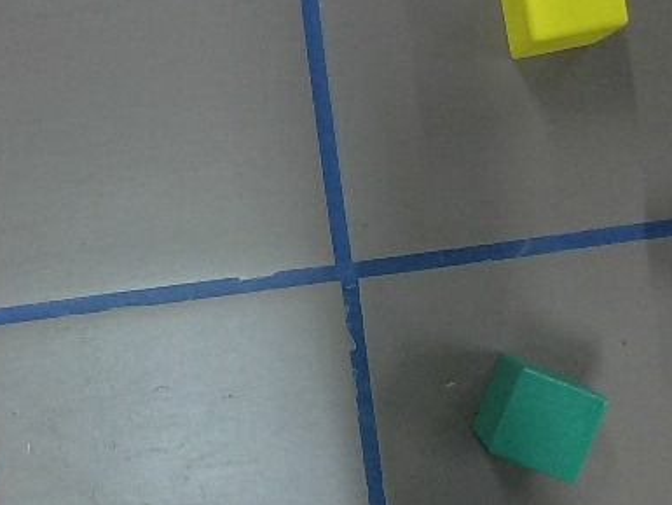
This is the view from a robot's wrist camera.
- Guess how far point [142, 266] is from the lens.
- 469 mm.
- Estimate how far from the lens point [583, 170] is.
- 474 mm.
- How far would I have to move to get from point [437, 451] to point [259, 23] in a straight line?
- 269 mm.
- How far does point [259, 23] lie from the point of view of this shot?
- 464 mm.
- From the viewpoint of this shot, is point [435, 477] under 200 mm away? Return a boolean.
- False
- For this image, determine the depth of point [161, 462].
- 475 mm.
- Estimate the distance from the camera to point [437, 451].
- 479 mm.
